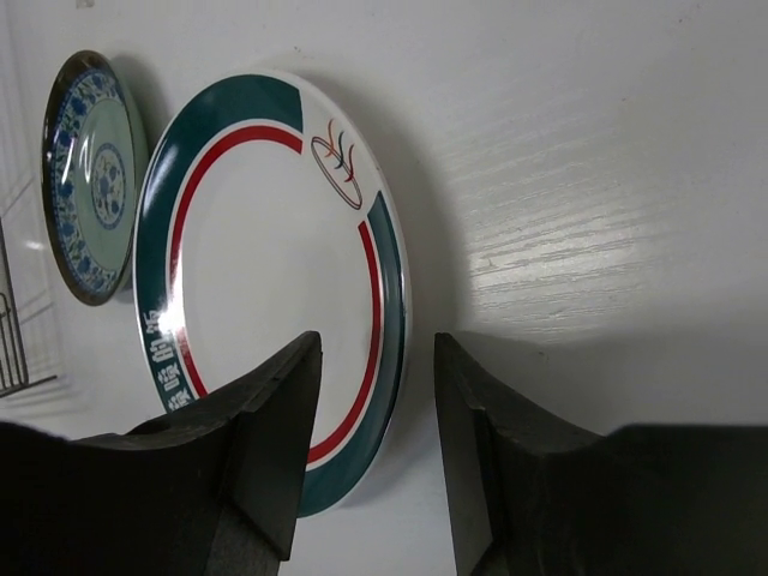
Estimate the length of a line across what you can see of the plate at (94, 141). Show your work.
True size ≈ 14.8 cm
Edge pixels: (90, 304), (97, 54)
Size in the image = sqrt((97 - 90)^2 + (304 - 54)^2) = 250 px
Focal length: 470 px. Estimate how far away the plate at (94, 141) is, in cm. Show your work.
Distance = focal length * true size / size in the image = 470 * 14.8 / 250 = 27.8 cm
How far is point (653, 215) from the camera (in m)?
0.11
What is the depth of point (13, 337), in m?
0.46
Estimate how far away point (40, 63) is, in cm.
36.6
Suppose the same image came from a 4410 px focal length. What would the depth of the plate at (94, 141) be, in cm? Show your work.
Distance = focal length * true size / size in the image = 4410 * 14.8 / 250 = 261.1 cm
